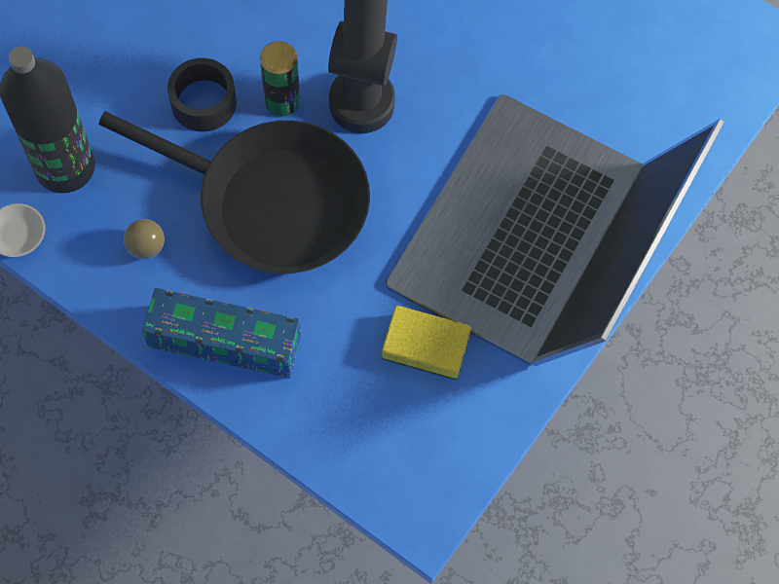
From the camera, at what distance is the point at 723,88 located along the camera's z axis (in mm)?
2228

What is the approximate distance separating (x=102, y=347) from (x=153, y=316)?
2.509ft

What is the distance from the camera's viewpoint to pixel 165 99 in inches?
86.44

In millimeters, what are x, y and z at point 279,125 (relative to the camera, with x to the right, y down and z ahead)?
(-158, -241, 2140)

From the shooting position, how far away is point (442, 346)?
2028 mm

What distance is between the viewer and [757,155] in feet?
9.553

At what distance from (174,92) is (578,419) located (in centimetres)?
100.9

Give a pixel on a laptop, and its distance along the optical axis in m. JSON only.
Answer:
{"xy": [542, 233], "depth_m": 2.119}

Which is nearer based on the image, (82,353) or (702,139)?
(702,139)

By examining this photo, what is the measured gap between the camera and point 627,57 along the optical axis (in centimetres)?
224.2

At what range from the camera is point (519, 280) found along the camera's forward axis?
82.34 inches

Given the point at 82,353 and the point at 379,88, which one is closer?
the point at 379,88

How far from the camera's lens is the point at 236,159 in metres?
2.143

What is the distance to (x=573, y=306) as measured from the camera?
203.5 cm

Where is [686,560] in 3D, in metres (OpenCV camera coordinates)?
(0.526, 0.474, 2.617)

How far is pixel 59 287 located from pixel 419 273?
1.662ft

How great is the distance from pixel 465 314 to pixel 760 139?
43.65 inches

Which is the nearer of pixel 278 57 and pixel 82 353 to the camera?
pixel 278 57
